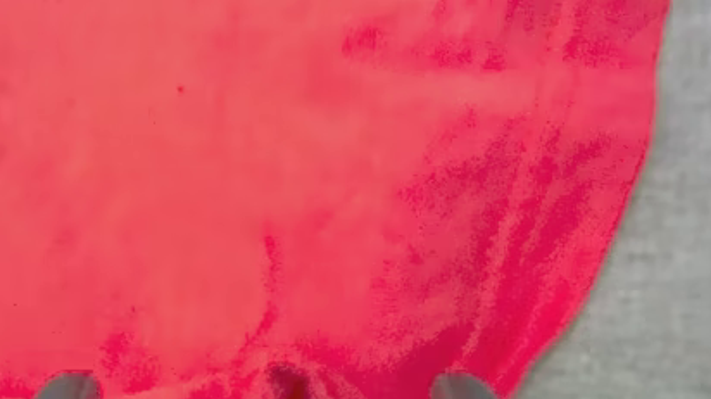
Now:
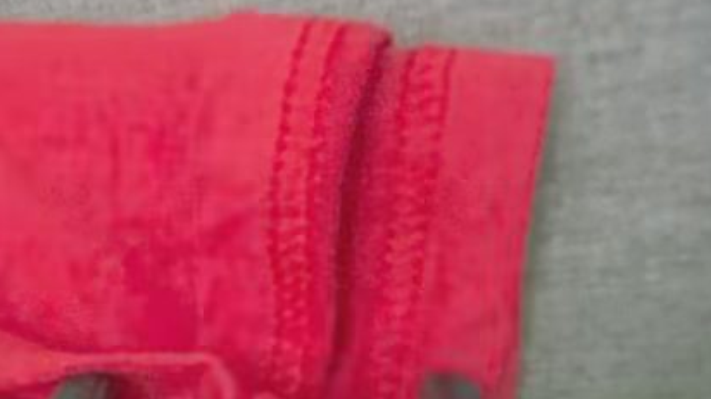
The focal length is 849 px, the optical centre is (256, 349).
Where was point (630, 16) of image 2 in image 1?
[663, 229]
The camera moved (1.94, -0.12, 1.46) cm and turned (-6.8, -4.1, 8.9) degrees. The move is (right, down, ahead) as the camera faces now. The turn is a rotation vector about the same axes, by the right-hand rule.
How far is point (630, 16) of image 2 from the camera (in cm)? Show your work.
In image 1: (663, 229)
Lens distortion: small
With the camera's turn undone = (663, 229) rotated by (6.8, 4.1, -8.9) degrees = (720, 46)
Disparity in x = 720 - 630 = 90 px
Pixels from centre = 720 - 256 = 464 px
Depth = (focal length * move right - pixels from centre * move ahead) / disparity = (849 * 1.94 - 464 * 1.46) / 90 = (1647.06 - 677.44) / 90 = 969.62 / 90 = 10.8 cm
